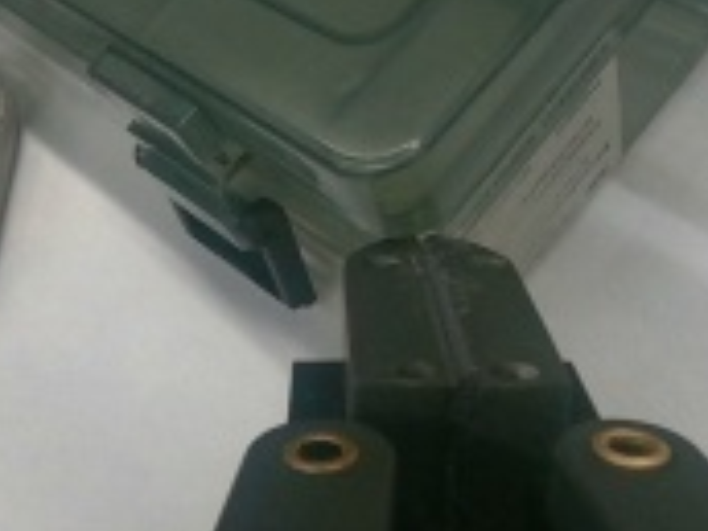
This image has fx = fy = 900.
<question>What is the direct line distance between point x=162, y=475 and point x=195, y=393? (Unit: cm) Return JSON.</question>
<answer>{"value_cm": 1.4}</answer>
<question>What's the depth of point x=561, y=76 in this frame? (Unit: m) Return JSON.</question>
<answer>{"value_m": 0.105}</answer>
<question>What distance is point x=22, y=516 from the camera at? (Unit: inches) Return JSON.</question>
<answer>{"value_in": 5.7}</answer>
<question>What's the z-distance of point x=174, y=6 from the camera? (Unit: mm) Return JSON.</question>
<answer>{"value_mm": 120}</answer>
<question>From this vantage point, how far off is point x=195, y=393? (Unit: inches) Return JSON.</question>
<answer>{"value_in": 5.7}</answer>
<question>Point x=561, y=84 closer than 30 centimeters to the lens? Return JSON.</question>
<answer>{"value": true}</answer>
